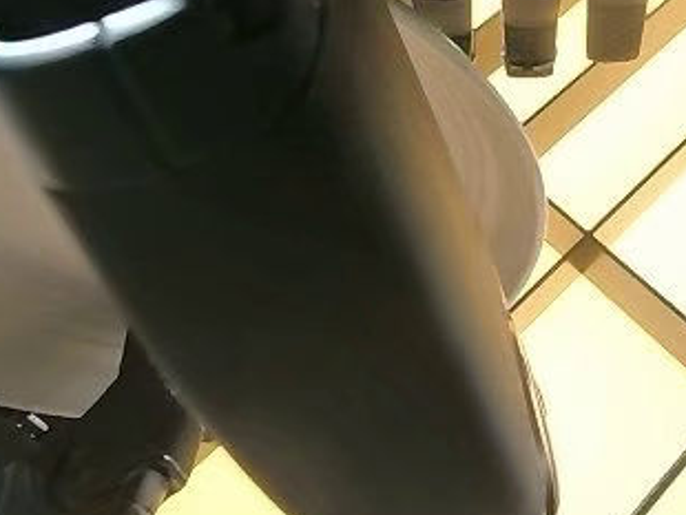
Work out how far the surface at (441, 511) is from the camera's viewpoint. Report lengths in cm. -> About 8.8 cm from the camera.
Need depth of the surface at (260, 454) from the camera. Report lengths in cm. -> The surface at (260, 454) sits about 8.2 cm away.
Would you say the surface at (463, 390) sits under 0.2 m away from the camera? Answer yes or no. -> yes
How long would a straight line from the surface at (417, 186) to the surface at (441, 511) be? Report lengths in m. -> Somewhere around 0.045 m.
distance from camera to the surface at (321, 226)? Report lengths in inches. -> Approximately 2.5 in.
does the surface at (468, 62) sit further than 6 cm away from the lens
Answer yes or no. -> yes
